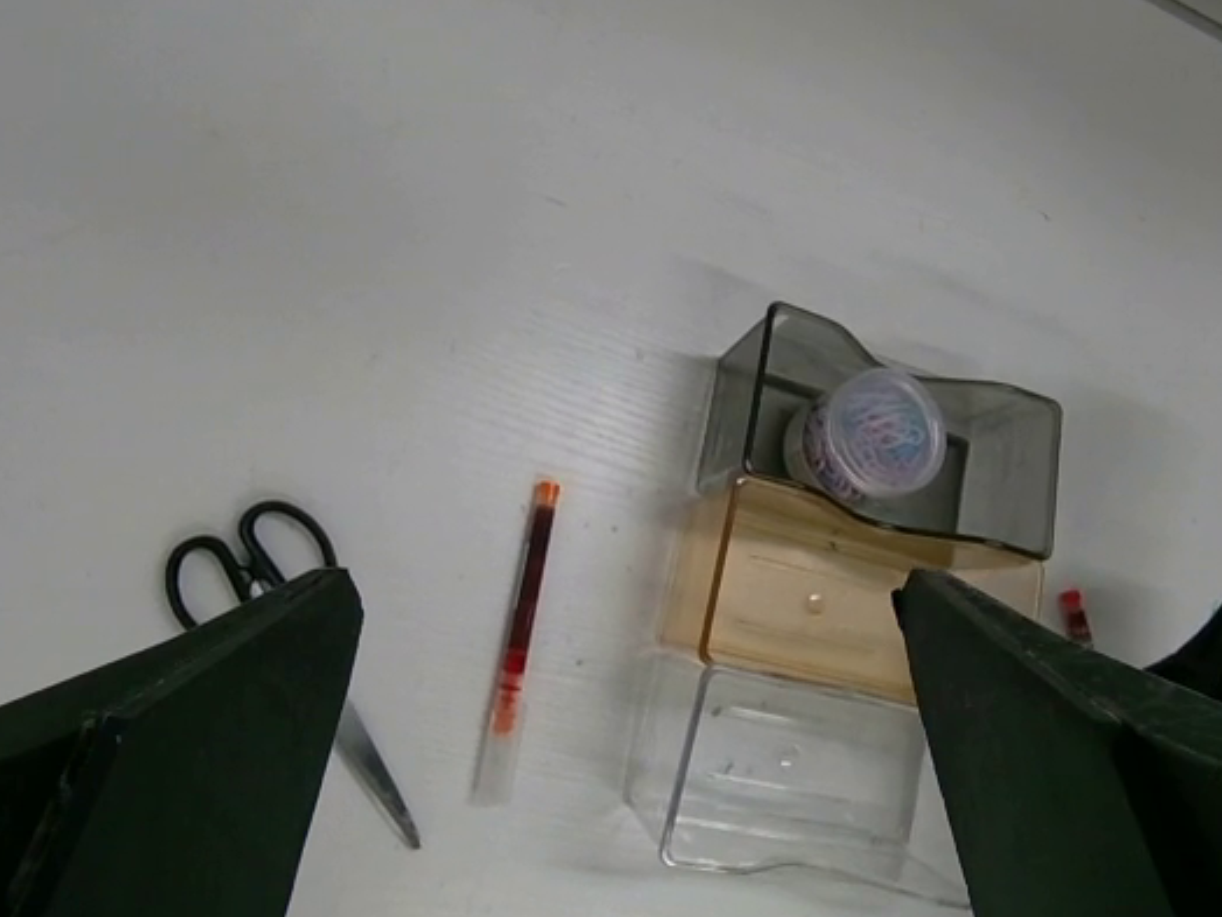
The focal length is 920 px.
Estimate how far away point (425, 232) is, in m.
0.411
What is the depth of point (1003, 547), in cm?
41.3
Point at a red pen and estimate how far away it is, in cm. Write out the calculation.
Location: (504, 719)
Endpoints: (489, 803), (551, 482)
Apparent size = sqrt((551 - 489)^2 + (803 - 482)^2) = 327 px
True size ≈ 14.2 cm
Distance = focal length * true size / apparent size = 920 * 14.2 / 327 = 40.0 cm
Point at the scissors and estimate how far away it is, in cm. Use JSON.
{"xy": [250, 575], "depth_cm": 36.9}
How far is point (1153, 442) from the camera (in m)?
0.538
